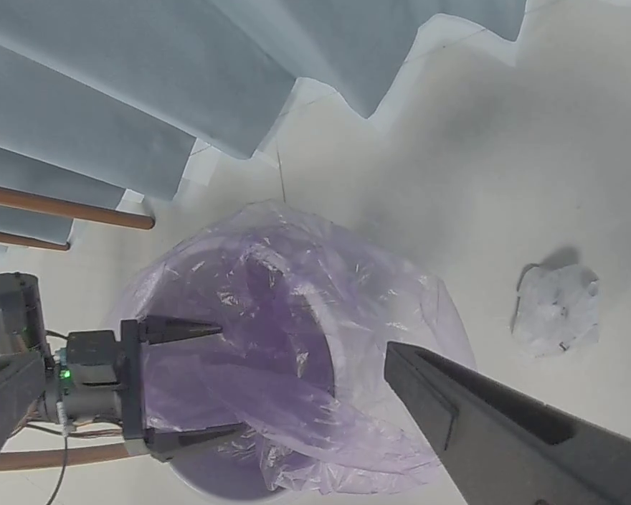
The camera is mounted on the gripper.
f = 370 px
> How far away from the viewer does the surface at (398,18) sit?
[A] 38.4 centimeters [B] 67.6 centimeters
[A] 38.4 centimeters
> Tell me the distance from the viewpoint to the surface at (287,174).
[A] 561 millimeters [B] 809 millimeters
[A] 561 millimeters
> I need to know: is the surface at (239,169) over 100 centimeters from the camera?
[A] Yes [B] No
[B] No
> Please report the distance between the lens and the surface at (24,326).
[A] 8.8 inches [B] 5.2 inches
[A] 8.8 inches
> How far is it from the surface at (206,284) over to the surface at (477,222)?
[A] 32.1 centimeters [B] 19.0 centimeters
[A] 32.1 centimeters
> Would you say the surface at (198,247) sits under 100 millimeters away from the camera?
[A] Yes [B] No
[B] No
